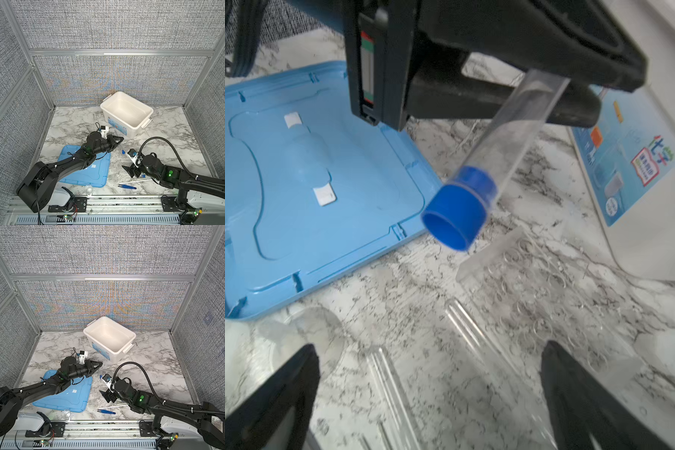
Input: Can you tell how far the rack at (536,287) is from the camera in m? Return JSON.
Output: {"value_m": 0.261}
Input: Estimate the distance that separates the rack at (536,287) and the surface at (637,111). In m, please. Return JSON.
Output: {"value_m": 0.180}
Input: Give the depth of the surface at (581,307) relative to the camera. In m, please. Return JSON.
Output: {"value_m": 0.258}
Input: depth of the surface at (529,114)
In m, please. Return JSON.
Output: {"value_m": 0.084}
Input: Does the gap between the lens and the surface at (460,346) exceed 0.13 m? Return JSON.
Output: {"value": true}
Input: Is the surface at (434,206) in excess of 0.09 m from the lens? Return JSON.
Output: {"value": false}
Input: Compare the depth of the surface at (404,362) and the surface at (637,111); which is closer to the camera? Return JSON.
Output: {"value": "surface at (404,362)"}
Input: Less than 0.5 m from the camera: is that where the surface at (429,384) is? Return JSON.
Output: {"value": true}
